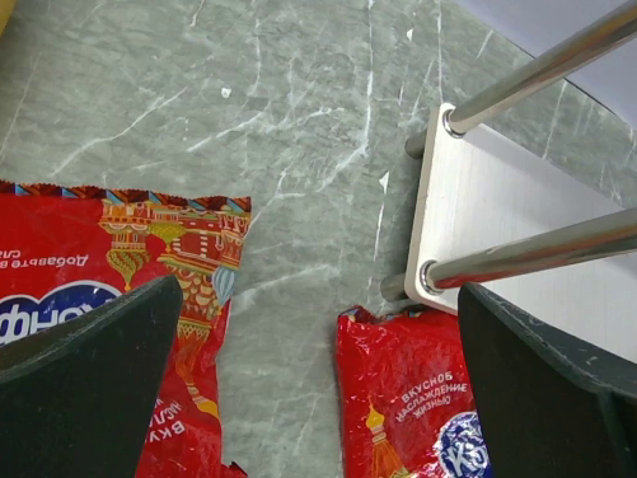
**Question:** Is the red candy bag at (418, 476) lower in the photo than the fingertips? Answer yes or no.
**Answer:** Yes.

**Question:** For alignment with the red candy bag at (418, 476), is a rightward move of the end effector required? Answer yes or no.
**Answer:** yes

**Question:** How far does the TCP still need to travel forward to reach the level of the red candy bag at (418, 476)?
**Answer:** Approximately 1.0 in.

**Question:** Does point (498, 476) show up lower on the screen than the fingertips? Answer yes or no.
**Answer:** Yes.

